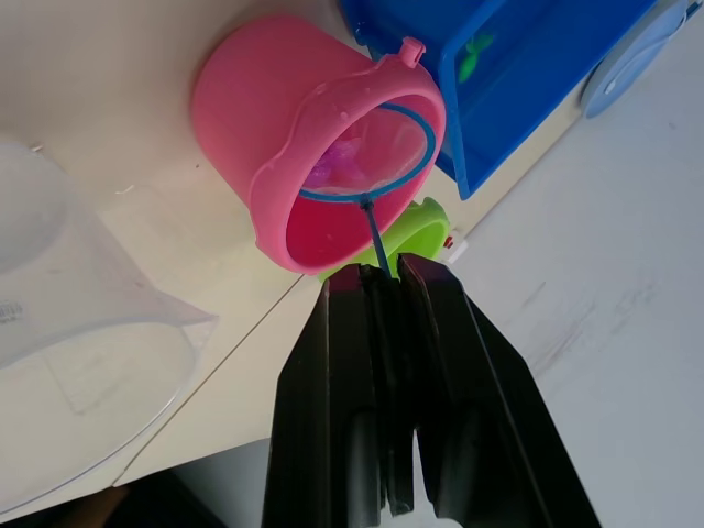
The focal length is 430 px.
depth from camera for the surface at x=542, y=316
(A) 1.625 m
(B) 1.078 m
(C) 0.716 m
(C)
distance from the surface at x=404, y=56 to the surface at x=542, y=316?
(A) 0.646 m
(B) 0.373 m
(A)
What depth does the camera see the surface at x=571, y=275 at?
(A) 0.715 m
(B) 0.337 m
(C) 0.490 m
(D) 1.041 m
(A)
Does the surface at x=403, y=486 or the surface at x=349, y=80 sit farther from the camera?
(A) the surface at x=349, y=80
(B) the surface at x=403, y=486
(A)
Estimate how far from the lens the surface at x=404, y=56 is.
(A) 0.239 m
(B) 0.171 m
(B)
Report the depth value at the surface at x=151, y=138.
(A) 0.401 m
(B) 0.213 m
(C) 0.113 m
(B)
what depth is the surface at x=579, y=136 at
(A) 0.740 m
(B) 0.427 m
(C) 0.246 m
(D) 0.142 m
(A)
